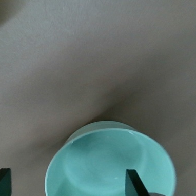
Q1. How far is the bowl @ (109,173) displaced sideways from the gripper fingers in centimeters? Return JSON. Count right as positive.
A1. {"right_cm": 4.2}

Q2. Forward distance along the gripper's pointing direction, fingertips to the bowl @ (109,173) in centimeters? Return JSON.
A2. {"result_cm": 5.6}

